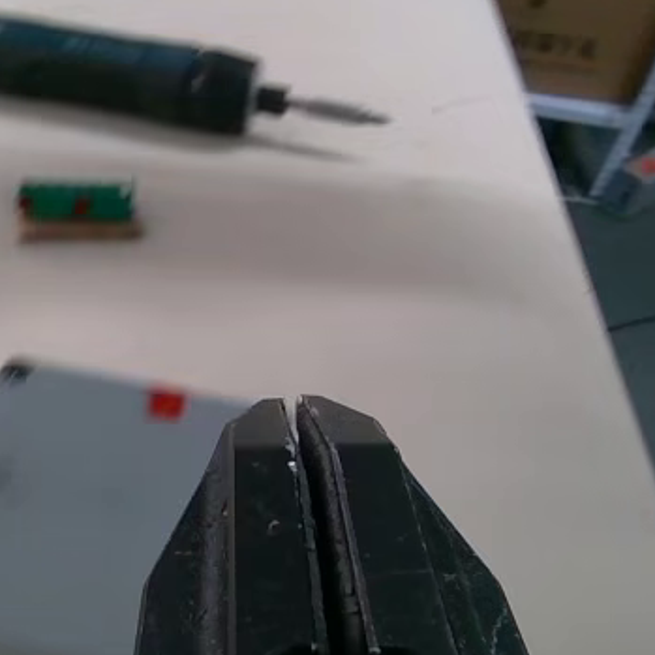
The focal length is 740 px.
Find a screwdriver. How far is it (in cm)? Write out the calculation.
Pixel: (207, 91)
Edge pixels: (148, 117), (161, 41)
Apparent size = √((161 − 148)² + (117 − 41)²) = 77 px
True size ≈ 3.6 cm
Depth = focal length × true size / apparent size = 740 × 3.6 / 77 = 34.6 cm
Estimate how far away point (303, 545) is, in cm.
6.7
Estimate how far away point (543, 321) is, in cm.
30.9
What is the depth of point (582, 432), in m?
0.269
